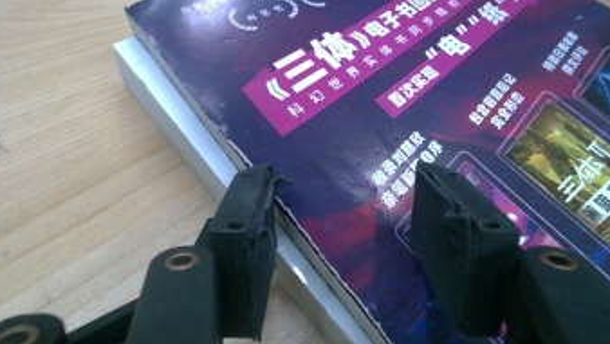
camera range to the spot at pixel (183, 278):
0.061 m
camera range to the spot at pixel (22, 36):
0.174 m
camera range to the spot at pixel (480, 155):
0.110 m
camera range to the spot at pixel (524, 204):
0.101 m
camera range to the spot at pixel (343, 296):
0.096 m
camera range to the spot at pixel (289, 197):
0.095 m
